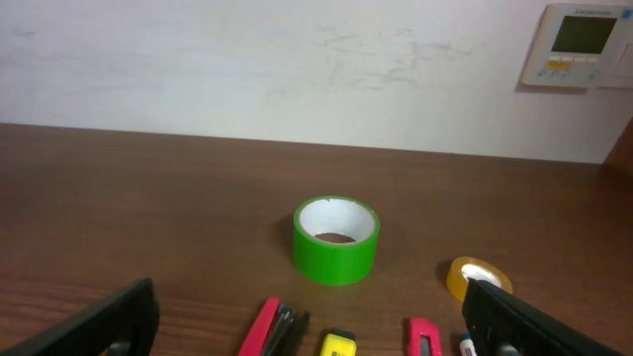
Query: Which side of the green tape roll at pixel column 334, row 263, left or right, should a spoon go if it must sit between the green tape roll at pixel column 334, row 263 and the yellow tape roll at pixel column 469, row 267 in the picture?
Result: right
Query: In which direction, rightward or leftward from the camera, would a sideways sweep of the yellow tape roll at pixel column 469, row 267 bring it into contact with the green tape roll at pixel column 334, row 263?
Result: leftward
